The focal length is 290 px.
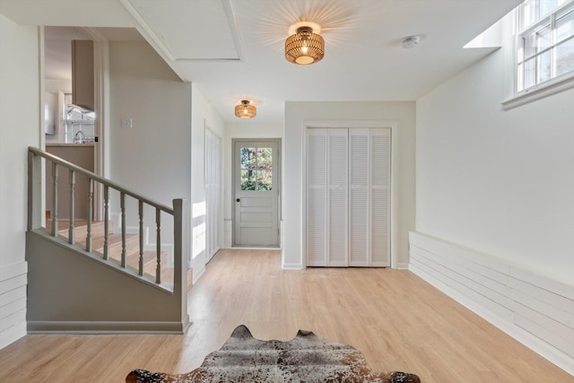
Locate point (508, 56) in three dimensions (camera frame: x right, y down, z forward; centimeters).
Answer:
(188, -115, 246)

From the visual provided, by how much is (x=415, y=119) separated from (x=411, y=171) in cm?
75

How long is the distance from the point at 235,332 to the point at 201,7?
236 centimetres

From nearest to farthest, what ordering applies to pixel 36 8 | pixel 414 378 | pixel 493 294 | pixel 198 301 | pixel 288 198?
pixel 414 378
pixel 36 8
pixel 493 294
pixel 198 301
pixel 288 198

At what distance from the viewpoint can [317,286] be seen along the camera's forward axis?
11.3 feet

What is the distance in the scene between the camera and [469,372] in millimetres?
1830

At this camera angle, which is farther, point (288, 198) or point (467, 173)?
point (288, 198)

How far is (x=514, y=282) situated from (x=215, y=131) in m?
4.23

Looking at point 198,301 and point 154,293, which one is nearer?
point 154,293

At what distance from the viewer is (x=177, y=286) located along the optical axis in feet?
7.58

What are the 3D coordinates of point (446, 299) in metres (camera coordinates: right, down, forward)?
(1.68, 1.14, 3.07)

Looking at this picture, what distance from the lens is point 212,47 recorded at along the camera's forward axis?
2.54 meters

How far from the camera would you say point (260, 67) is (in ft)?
9.80

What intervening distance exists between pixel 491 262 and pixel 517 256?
0.20 metres

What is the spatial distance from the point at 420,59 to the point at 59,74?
5843 millimetres

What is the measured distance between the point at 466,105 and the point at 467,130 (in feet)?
0.86

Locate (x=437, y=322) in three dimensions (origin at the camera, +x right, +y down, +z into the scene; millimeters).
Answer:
(1307, 1139, 2525)

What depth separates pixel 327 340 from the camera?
85.4 inches

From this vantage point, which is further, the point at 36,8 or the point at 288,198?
the point at 288,198

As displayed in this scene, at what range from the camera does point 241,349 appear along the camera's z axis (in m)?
1.98

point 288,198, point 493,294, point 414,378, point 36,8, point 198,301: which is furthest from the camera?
point 288,198

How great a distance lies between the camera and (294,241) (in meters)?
4.18

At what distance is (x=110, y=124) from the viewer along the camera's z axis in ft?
11.4
